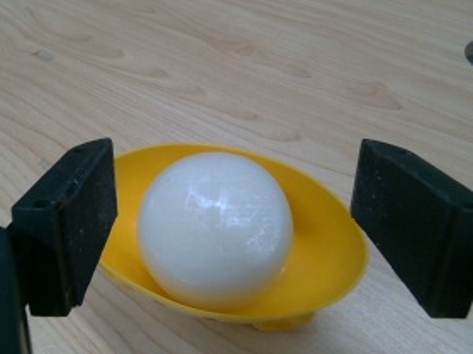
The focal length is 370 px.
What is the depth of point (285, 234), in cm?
14.8
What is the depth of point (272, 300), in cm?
15.3
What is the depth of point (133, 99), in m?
0.28
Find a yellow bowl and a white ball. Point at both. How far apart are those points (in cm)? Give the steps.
Yellow bowl: pixel (326, 263), depth ≈ 15.6 cm
White ball: pixel (216, 219), depth ≈ 14.6 cm
Offset in the image plane ≈ 5.2 cm
Depth offset = 15.6 - 14.6 = 1.0 cm
Straight-line distance = √(offset in the image plane² + depth offset²) = √(5.2² + 1.0²) = 5.3 cm
